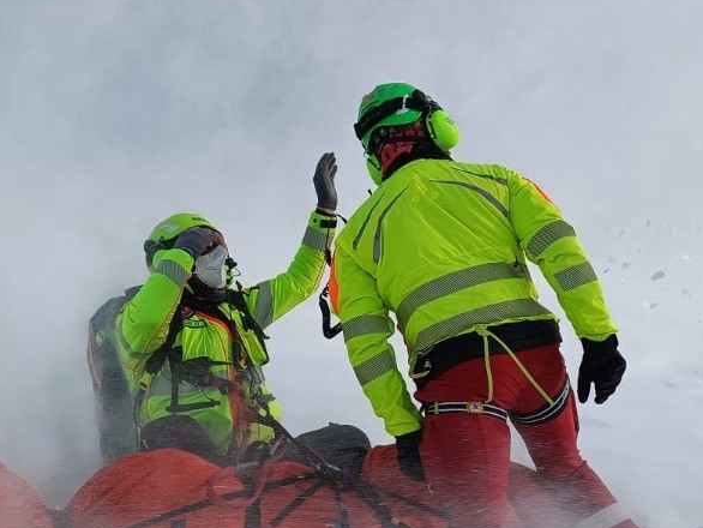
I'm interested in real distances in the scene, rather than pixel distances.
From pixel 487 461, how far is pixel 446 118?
146 centimetres

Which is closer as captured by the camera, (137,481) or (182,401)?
(137,481)

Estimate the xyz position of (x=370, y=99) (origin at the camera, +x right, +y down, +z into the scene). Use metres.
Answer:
(0.08, -0.72, 3.19)

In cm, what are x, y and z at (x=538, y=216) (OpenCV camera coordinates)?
(71, -18, 275)

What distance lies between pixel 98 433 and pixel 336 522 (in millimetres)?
2891

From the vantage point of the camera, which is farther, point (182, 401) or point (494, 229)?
point (182, 401)

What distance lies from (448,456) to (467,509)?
0.20 metres

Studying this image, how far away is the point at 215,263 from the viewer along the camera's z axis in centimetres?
423

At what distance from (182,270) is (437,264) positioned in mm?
1553

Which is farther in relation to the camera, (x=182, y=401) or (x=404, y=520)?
(x=182, y=401)

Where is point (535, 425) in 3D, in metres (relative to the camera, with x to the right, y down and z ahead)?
(0.71, 0.62, 2.75)

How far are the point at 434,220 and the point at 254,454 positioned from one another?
1723 mm

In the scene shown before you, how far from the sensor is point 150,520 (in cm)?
289

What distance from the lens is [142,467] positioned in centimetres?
306

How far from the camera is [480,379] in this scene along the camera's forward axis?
2.59 metres

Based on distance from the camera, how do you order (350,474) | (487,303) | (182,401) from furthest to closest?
1. (182,401)
2. (350,474)
3. (487,303)

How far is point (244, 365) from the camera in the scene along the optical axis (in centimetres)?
415

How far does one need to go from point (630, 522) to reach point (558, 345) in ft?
2.35

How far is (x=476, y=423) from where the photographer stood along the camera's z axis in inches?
102

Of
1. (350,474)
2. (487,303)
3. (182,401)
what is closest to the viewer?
(487,303)

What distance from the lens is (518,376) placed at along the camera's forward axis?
2.62 m

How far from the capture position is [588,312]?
263 cm

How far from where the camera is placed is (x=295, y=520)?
2.98m
